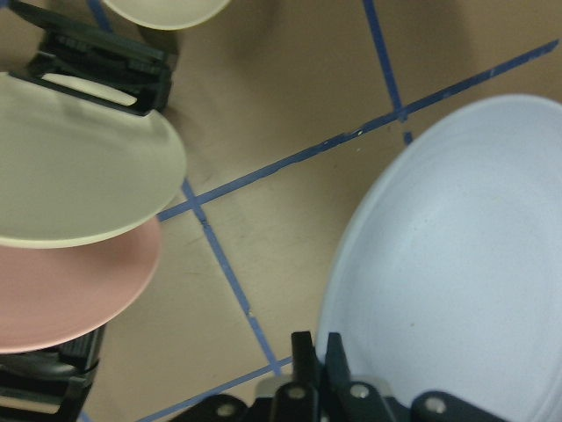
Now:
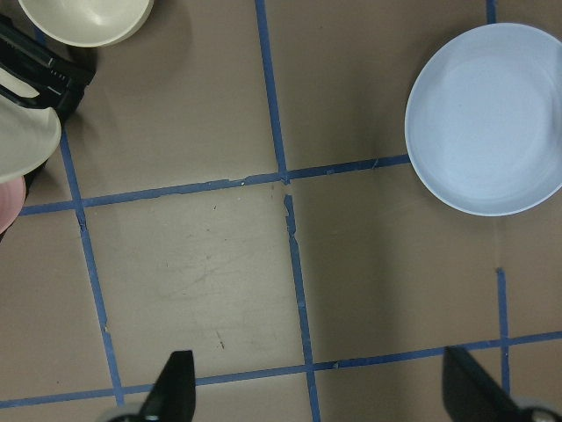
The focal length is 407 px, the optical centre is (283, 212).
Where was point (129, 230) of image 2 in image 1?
[253, 214]
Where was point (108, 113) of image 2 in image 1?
[202, 96]
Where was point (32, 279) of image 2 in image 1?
[166, 289]
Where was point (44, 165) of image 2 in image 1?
hidden
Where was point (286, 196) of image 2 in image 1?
[405, 134]
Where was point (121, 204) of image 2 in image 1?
[239, 189]
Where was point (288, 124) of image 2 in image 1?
[397, 57]
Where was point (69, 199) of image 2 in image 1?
[184, 200]
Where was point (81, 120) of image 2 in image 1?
[175, 112]
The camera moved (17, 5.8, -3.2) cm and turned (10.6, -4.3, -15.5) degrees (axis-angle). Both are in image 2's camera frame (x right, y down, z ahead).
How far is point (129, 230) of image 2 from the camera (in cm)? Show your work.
Same point in image 1: (253, 214)
Lens distortion: small
Corrected for the turn = (253, 214) rotated by (-10.6, 4.3, 15.5) degrees = (273, 285)
Parallax in x = 273 − 129 = 144 px
Pixels from centre = 273 − 283 = -10 px
Depth = (focal length × move right − pixels from centre × move ahead) / parallax = (407 × 17 − (-10) × (-3.2)) / 144 = (6919 − 32) / 144 = 6887 / 144 = 47.8 cm
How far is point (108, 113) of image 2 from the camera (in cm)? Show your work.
Same point in image 1: (202, 96)
Lens distortion: small
Corrected for the turn = (202, 96) rotated by (-10.6, 4.3, 15.5) degrees = (258, 162)
Parallax in x = 258 − 108 = 150 px
Pixels from centre = 258 − 283 = -25 px
Depth = (focal length × move right − pixels from centre × move ahead) / parallax = (407 × 17 − (-25) × (-3.2)) / 150 = (6919 − 80) / 150 = 6839 / 150 = 45.6 cm
